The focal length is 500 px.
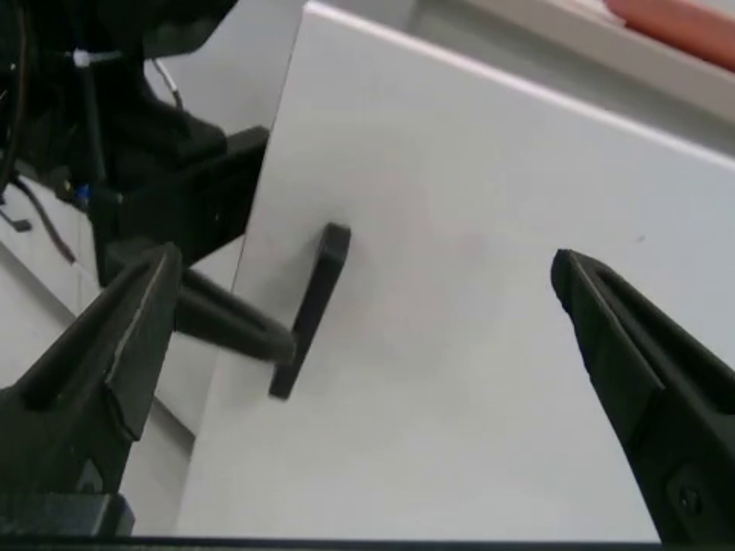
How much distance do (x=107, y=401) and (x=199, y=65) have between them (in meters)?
0.475

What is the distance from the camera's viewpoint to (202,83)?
48.6 cm

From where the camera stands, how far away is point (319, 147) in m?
0.204

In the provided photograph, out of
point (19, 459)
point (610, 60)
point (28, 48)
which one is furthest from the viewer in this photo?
point (610, 60)

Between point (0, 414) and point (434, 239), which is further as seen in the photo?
point (434, 239)

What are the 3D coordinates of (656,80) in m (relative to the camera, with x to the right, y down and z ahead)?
(0.163, -0.111, 0.292)

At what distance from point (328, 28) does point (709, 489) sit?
17.6cm

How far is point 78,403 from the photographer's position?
0.243ft

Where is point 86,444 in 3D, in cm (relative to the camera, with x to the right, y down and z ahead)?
(-4.4, 2.6, 7.5)

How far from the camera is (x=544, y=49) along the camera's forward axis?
1.040 feet

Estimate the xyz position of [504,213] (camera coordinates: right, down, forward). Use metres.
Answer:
(0.055, -0.025, 0.208)

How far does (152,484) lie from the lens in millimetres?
780

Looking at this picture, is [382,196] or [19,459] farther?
[382,196]

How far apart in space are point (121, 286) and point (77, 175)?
140 mm

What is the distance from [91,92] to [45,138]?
0.036 metres

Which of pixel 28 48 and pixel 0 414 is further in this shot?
pixel 28 48

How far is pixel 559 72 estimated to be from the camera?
0.318 metres

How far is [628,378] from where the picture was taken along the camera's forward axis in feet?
0.315

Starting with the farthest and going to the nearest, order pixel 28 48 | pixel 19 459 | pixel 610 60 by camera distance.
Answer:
pixel 610 60, pixel 28 48, pixel 19 459

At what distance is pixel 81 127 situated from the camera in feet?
0.649

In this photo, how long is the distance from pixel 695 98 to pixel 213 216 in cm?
26.9

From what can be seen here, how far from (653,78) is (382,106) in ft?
0.624

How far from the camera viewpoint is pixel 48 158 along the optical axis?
208 mm
